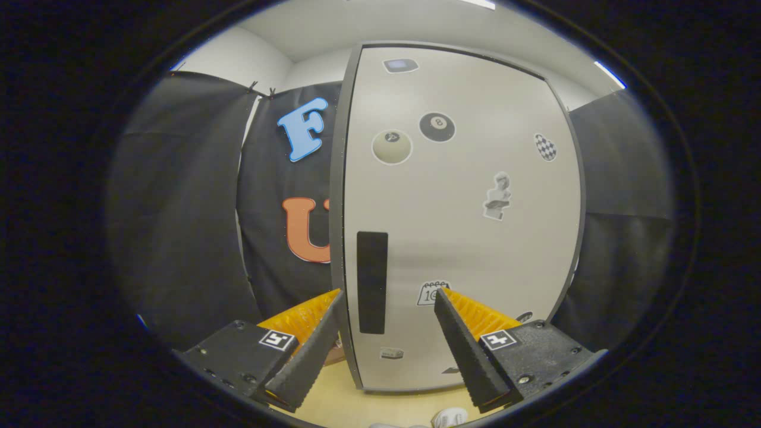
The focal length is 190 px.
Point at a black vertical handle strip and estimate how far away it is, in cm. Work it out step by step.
Pixel: (371, 282)
Opposite edges: (357, 282), (386, 282)
Apparent size = 386 - 357 = 29 px
True size ~ 3.4 cm
Distance from the camera = focal length * true size / apparent size = 190 * 3.4 / 29 = 22.3 cm
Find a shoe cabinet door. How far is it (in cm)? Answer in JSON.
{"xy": [458, 225], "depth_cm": 20.7}
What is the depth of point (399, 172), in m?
0.202
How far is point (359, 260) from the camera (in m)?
0.212
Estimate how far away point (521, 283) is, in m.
0.215
